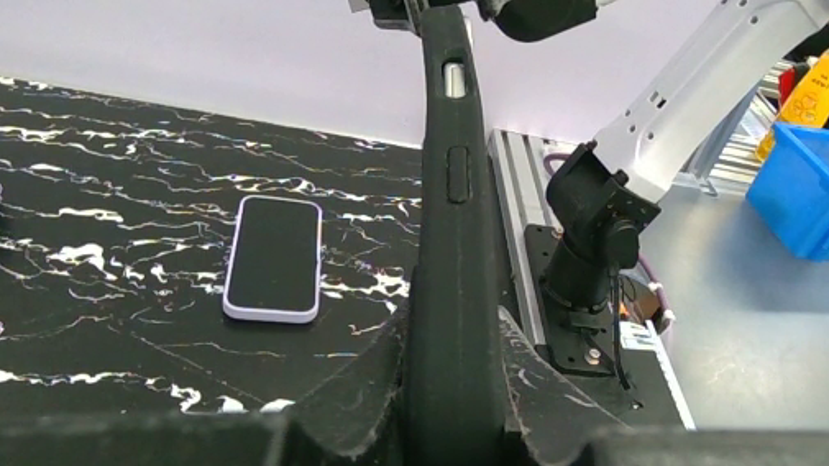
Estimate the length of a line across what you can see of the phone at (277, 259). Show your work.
Actual span ≈ 7.6 cm
Opposite edges: (230, 255), (320, 264)
Span in the image = √((320 − 230)² + (264 − 255)²) = 90 px
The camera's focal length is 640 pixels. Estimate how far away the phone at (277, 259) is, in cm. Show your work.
Depth = focal length × actual span ÷ span in the image = 640 × 7.6 ÷ 90 = 54.0 cm
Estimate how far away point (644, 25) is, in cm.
80.8
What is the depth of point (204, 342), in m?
0.48
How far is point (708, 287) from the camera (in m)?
0.70
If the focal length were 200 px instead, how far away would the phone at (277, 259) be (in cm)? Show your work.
Depth = focal length × actual span ÷ span in the image = 200 × 7.6 ÷ 90 = 16.9 cm
